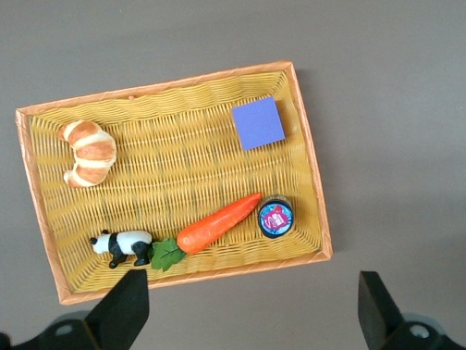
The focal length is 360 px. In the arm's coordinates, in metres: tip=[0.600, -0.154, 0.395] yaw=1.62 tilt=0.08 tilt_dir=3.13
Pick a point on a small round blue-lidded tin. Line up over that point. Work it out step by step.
Small round blue-lidded tin: pixel (275, 213)
Going straight down, the gripper lands at: (267, 201)
Offset right in the image ≈ 0.010 m
Offset up in the image ≈ -0.014 m
Image right, in the arm's axes = (cos(yaw), sin(yaw)) = (cos(1.62), sin(1.62)) = (-0.049, 0.999)
Image up, in the arm's axes = (-sin(yaw), cos(yaw)) = (-0.999, -0.049)
Move = offset right × image right + offset up × image up = 0.010 × (-0.049, 0.999) + (-0.014) × (-0.999, -0.049) = (0.013, 0.011) m
Goal = tip + move = (0.600, -0.154) + (0.013, 0.011) = (0.613, -0.143) m
Length of the move = √(0.013² + 0.011²) = 0.017 m
Already lined up (within 0.02 m)? 0.017 < 0.02, so yes
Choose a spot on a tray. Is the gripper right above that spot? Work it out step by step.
Tray: pixel (181, 167)
Going straight down, the gripper lands at: (267, 201)
Offset right in the image ≈ -0.134 m
Offset up in the image ≈ 0.047 m
Image right, in the arm's axes = (cos(yaw), sin(yaw)) = (cos(1.62), sin(1.62)) = (-0.049, 0.999)
Image up, in the arm's axes = (-sin(yaw), cos(yaw)) = (-0.999, -0.049)
Move = offset right × image right + offset up × image up = -0.134 × (-0.049, 0.999) + 0.047 × (-0.999, -0.049) = (-0.040, -0.136) m
Goal = tip + move = (0.600, -0.154) + (-0.040, -0.136) = (0.560, -0.290) m
Length of the move = √((-0.040)² + (-0.136)²) = 0.142 m
Lined up (within 0.02 m)? 0.142 ≥ 0.02, so no
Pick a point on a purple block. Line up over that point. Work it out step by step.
Purple block: pixel (257, 119)
Going straight down, the gripper lands at: (267, 201)
Offset right in the image ≈ -0.013 m
Offset up in the image ≈ 0.111 m
Image right, in the arm's axes = (cos(yaw), sin(yaw)) = (cos(1.62), sin(1.62)) = (-0.049, 0.999)
Image up, in the arm's axes = (-sin(yaw), cos(yaw)) = (-0.999, -0.049)
Move = offset right × image right + offset up × image up = -0.013 × (-0.049, 0.999) + 0.111 × (-0.999, -0.049) = (-0.110, -0.018) m
Goal = tip + move = (0.600, -0.154) + (-0.110, -0.018) = (0.490, -0.172) m
Length of the move = √((-0.110)² + (-0.018)²) = 0.111 m
Already lined up (within 0.02 m)? 0.111 ≥ 0.02, so no
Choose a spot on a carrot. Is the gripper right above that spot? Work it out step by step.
Carrot: pixel (195, 238)
Going straight down, the gripper lands at: (267, 201)
Offset right in the image ≈ -0.107 m
Offset up in the image ≈ -0.057 m
Image right, in the arm's axes = (cos(yaw), sin(yaw)) = (cos(1.62), sin(1.62)) = (-0.049, 0.999)
Image up, in the arm's axes = (-sin(yaw), cos(yaw)) = (-0.999, -0.049)
Move = offset right × image right + offset up × image up = -0.107 × (-0.049, 0.999) + (-0.057) × (-0.999, -0.049) = (0.062, -0.104) m
Goal = tip + move = (0.600, -0.154) + (0.062, -0.104) = (0.662, -0.258) m
Length of the move = √(0.062² + (-0.104)²) = 0.121 m
Lined up (within 0.02 m)? 0.121 ≥ 0.02, so no
